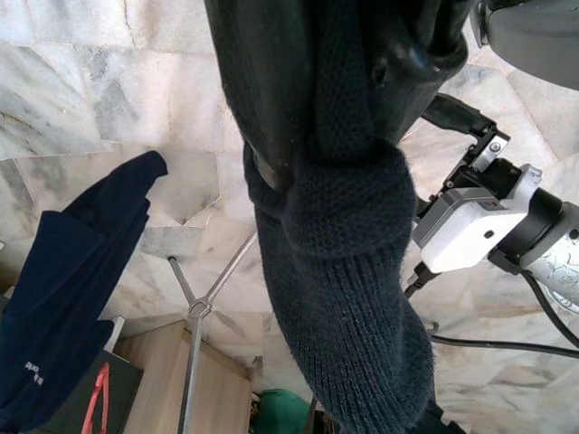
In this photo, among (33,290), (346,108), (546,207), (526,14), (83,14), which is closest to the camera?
(346,108)

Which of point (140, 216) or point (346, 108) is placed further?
point (140, 216)

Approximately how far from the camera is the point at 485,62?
32.84 inches

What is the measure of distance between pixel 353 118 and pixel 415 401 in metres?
0.061

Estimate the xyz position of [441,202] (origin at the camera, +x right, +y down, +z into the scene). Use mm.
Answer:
(86, -11, 205)

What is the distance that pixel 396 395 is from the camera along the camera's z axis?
0.244 ft

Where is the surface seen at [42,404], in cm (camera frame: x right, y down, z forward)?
(-45.3, 33.5, 66.1)

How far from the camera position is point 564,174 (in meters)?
1.036

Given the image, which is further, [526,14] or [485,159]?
[526,14]

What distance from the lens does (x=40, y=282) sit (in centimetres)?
59.7

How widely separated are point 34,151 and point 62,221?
54.9 cm

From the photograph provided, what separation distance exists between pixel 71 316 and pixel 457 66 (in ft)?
2.620

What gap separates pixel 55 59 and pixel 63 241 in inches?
20.21

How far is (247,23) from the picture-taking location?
69 millimetres

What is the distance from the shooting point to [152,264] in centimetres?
137.7

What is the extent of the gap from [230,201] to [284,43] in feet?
3.629

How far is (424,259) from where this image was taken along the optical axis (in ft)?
0.711

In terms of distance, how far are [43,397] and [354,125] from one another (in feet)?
2.722

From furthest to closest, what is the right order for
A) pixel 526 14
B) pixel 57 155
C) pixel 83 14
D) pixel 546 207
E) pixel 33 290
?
pixel 57 155 → pixel 83 14 → pixel 33 290 → pixel 526 14 → pixel 546 207

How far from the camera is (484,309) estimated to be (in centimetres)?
150.2

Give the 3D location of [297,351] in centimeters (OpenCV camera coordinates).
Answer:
(0.2, 3.1, 8.8)

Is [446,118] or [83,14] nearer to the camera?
[446,118]

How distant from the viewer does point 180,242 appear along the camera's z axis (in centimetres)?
129.1
